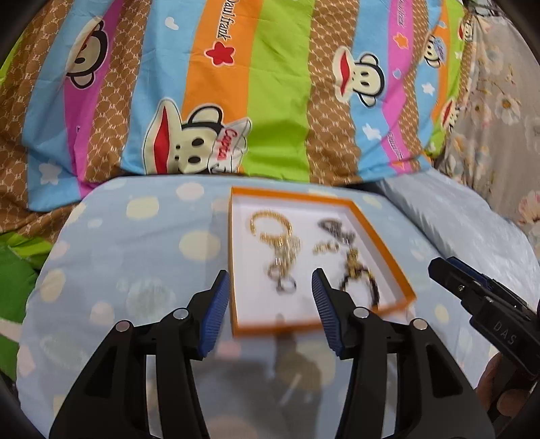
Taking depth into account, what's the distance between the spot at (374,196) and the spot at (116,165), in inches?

Roughly 22.6 in

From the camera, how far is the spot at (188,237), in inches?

Roughly 9.4 in

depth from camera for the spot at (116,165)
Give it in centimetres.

Roughly 31.0 cm

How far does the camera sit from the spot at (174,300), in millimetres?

Roughly 171 mm

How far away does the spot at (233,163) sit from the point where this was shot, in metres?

Roughly 0.394 m

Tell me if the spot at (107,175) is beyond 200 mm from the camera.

Yep

